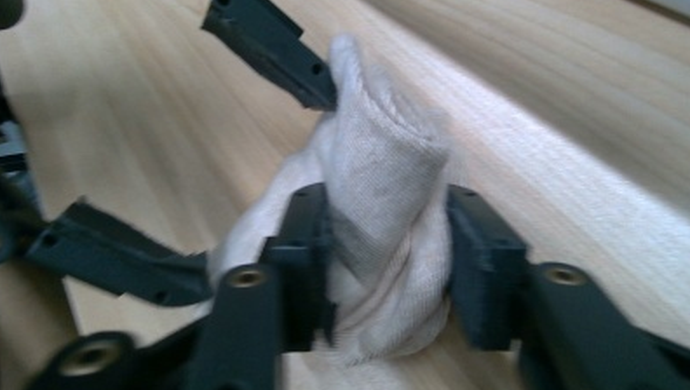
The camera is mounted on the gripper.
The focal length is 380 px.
How far would I have to move to get from the surface at [450, 6] to the surface at [666, 331] in a straight line, in cm?
12 cm

What's the z-distance of the surface at [450, 6] from the camera, in cm?
14 cm

Need depth of the surface at [316, 73] from the camera. I need it in cm.
9 cm

I want to know how far the surface at [39, 171] is from the camera. I need it in cm.
20 cm

the camera and the surface at [490, 133] more than 20 cm apart?
No

Distance between the surface at [248, 20] and the surface at [316, 73] please
I need it in cm.
2 cm

Please verify whether the lens is less than 20 cm from the surface at [525, 121].
Yes

How far from the surface at [525, 121] is the surface at [39, 171], in cm?
23 cm

